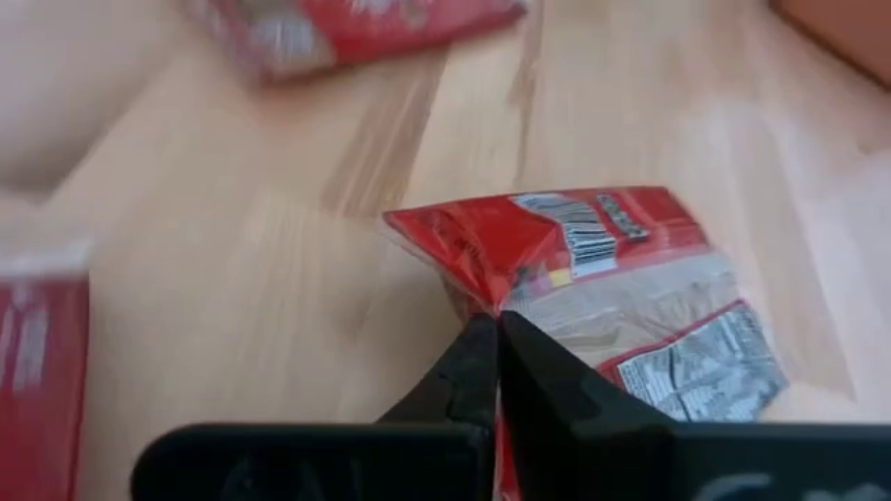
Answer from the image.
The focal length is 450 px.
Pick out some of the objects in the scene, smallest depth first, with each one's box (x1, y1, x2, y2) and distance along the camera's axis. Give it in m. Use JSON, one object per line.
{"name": "red plastic snack packet", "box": [0, 249, 89, 501], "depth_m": 0.100}
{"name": "red plastic snack packet", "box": [383, 186, 787, 501], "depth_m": 0.148}

